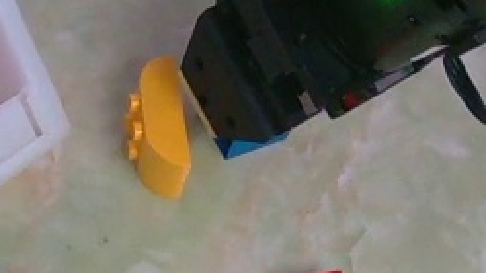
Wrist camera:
[request] Between the yellow lego at pixel x=159, y=149 and the image centre, which has the smaller pixel x-coordinate, the object or the centre?
[reply] The object.
[request] After a horizontal flip of this frame, like a selfie preview, where would the yellow lego at pixel x=159, y=149 appear: right or left?
[reply] Right.
